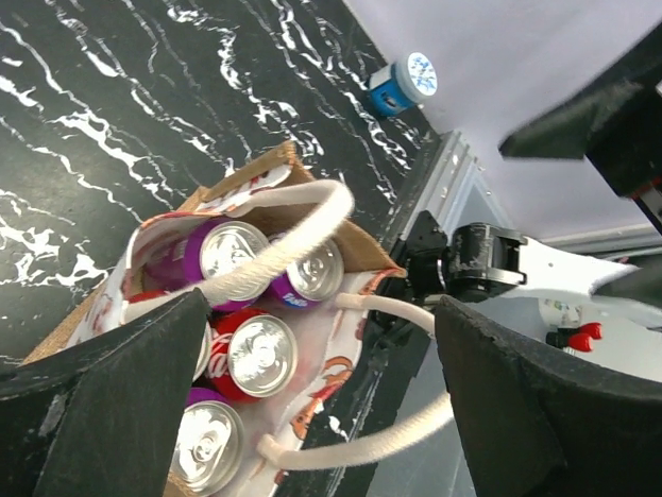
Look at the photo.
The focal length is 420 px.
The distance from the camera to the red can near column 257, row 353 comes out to 27 cm.
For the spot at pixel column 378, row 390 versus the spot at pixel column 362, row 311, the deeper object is the spot at pixel column 378, row 390.
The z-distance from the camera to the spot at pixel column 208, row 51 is 42 cm.
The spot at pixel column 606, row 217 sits 72 cm from the camera.
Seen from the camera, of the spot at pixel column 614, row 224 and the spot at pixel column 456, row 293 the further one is the spot at pixel column 614, row 224.
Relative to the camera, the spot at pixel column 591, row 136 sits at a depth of 25 cm.
